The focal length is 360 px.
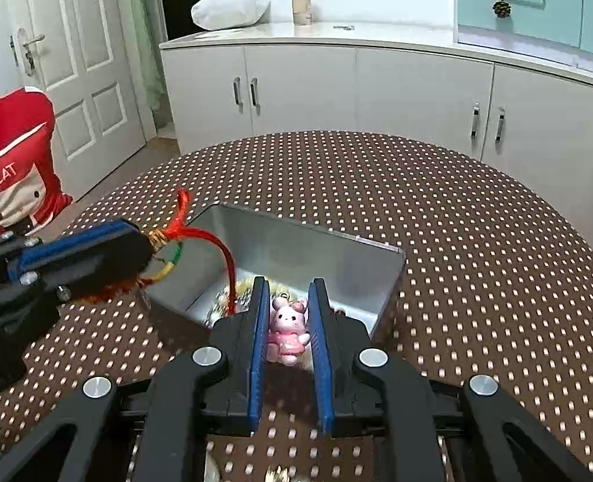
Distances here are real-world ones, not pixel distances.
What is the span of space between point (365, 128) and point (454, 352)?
2.887ft

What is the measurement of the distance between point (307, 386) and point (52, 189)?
40.47 inches

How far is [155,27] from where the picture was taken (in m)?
1.97

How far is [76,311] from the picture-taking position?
260mm

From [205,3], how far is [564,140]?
54.34 inches

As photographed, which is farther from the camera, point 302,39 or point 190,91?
point 190,91

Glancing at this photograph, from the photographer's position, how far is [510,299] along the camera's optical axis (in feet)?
0.80

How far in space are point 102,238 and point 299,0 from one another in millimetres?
1347

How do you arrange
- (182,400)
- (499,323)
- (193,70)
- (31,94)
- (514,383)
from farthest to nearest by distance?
(193,70)
(31,94)
(499,323)
(514,383)
(182,400)

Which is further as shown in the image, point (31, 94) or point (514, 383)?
point (31, 94)

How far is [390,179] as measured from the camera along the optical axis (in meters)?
0.39

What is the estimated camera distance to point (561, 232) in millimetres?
290

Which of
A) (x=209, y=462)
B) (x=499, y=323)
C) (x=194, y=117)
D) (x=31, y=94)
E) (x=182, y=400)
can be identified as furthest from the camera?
(x=194, y=117)

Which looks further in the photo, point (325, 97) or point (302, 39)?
point (325, 97)

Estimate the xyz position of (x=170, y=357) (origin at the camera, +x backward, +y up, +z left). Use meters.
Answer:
(-0.230, -0.083, 0.086)

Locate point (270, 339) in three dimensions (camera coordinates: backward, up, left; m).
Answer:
(-0.117, -0.033, 0.008)

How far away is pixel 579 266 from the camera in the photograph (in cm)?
25.2

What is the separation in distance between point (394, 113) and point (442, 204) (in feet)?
2.20

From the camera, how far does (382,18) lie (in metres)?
1.15

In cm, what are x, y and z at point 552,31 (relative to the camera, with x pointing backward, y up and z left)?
(-64.5, 52.6, -68.8)

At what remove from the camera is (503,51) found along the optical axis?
0.74 m

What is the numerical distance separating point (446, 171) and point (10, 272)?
42.2cm

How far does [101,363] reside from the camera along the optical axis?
223 mm
